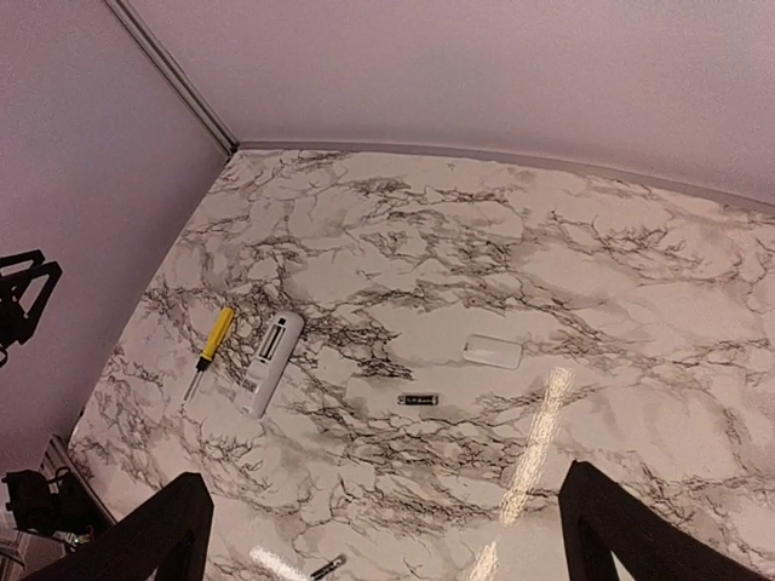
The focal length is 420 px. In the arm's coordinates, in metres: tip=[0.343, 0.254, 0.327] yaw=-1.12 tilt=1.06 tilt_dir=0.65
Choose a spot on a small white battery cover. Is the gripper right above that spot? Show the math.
Small white battery cover: at (482, 350)
Going straight down, the gripper lands at: (492, 510)
Error right in the picture ≈ 0.005 m (measured in the arm's xy plane; from this camera angle, the point appears left of the landing spot)
Error up in the picture ≈ 0.166 m
Picture right, in the arm's axes = (cos(yaw), sin(yaw)) = (cos(-1.12), sin(-1.12)) = (0.436, -0.900)
Picture up, in the arm's axes = (-sin(yaw), cos(yaw)) = (0.900, 0.436)
Move = error right × picture right + error up × picture up = 0.005 × (0.436, -0.900) + 0.166 × (0.900, 0.436) = (0.152, 0.068) m
Goal = tip + move = (0.343, 0.254) + (0.152, 0.068) = (0.495, 0.322) m
Distance to move = √(0.152² + 0.068²) = 0.167 m
Lined up (within 0.02 m)? 0.167 ≥ 0.02, so no
